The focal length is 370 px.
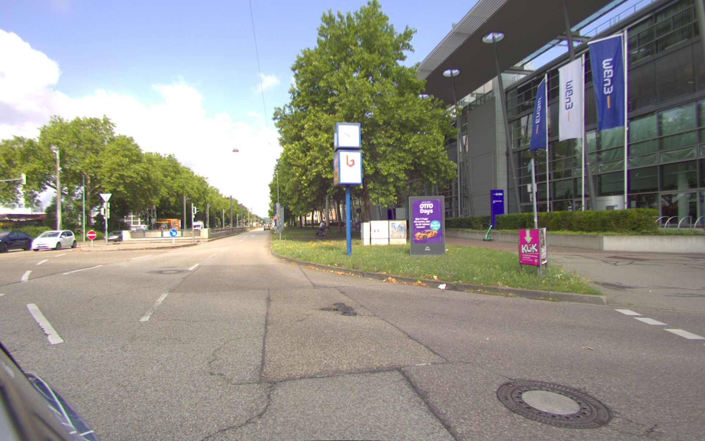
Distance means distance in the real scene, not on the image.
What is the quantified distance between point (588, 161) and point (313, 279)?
136 feet

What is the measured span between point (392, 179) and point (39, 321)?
10.7m

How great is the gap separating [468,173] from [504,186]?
811 inches

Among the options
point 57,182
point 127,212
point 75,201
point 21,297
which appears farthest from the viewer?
point 127,212

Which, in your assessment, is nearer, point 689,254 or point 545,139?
point 689,254

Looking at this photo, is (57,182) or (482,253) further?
(57,182)

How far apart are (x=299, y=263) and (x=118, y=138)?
158ft

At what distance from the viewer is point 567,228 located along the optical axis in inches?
820

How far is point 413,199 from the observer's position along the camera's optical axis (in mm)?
24136

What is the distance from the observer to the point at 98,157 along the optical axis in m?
49.4

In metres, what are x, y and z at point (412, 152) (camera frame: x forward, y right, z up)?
(24.02, 4.31, 4.24)

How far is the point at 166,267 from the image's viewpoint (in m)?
14.7

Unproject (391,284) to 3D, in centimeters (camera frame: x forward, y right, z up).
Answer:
(1011, 122, -175)

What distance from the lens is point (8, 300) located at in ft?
24.1

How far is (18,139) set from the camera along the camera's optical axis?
1687 inches

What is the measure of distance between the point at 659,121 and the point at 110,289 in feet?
76.2

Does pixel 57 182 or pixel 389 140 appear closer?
pixel 389 140

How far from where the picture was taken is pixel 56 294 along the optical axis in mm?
7984

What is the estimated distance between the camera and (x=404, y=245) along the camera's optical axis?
72.1 ft

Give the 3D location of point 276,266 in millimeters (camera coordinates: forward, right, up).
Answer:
(15374, -2974, -1916)

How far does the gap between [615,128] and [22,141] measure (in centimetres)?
5564

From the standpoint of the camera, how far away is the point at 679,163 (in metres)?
26.4

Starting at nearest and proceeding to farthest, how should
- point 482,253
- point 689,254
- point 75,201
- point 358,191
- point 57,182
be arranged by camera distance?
point 482,253, point 689,254, point 358,191, point 75,201, point 57,182
